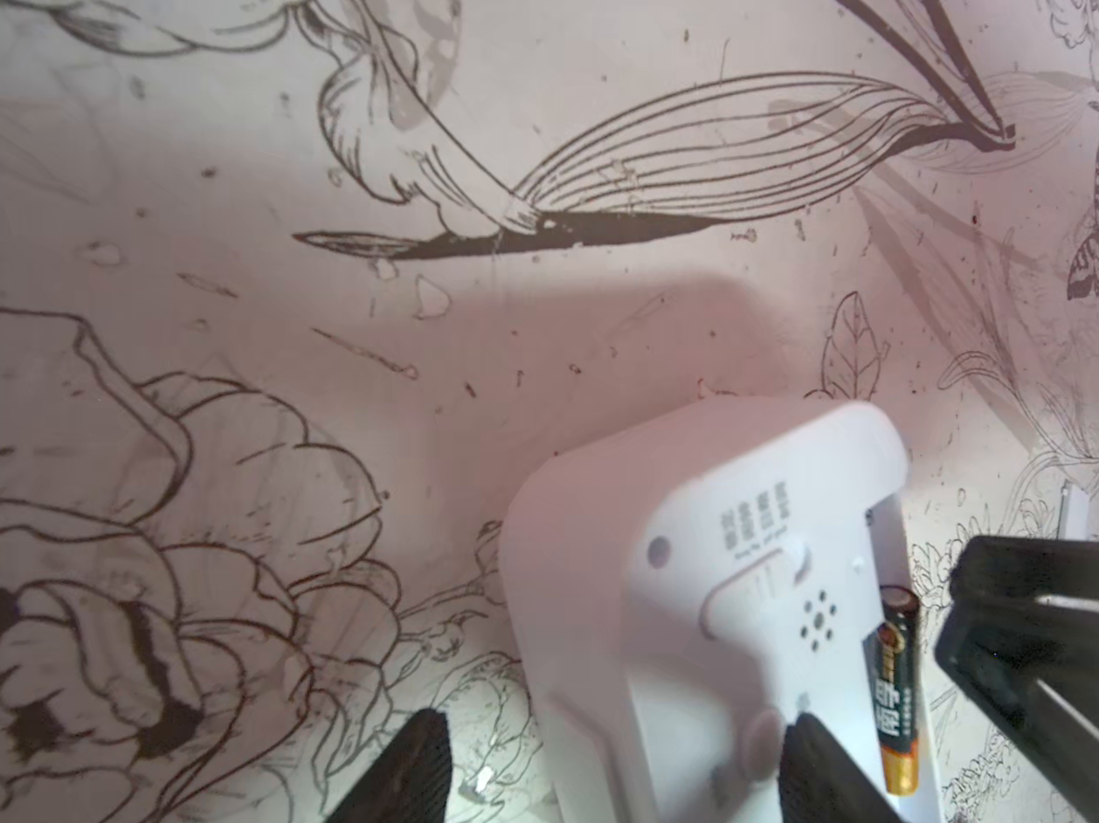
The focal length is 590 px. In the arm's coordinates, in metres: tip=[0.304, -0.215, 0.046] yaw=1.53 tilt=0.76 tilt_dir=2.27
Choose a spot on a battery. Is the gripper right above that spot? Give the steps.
Battery: at (902, 606)
Spot straight below the gripper: (620, 746)
Gap right in the picture ~ 0.062 m
Gap up in the picture ~ 0.014 m
Picture right, in the arm's axes = (cos(yaw), sin(yaw)) = (cos(1.53), sin(1.53)) = (0.041, 0.999)
Picture up, in the arm's axes = (-sin(yaw), cos(yaw)) = (-0.999, 0.041)
Move = gap right * picture right + gap up * picture up = 0.062 * (0.041, 0.999) + 0.014 * (-0.999, 0.041) = (-0.011, 0.063) m
New position = tip + move = (0.304, -0.215) + (-0.011, 0.063) = (0.293, -0.152) m
Length of the move = sqrt((-0.011)**2 + 0.063**2) = 0.064 m
Lined up (within 0.02 m)? 0.064 >= 0.02, so no
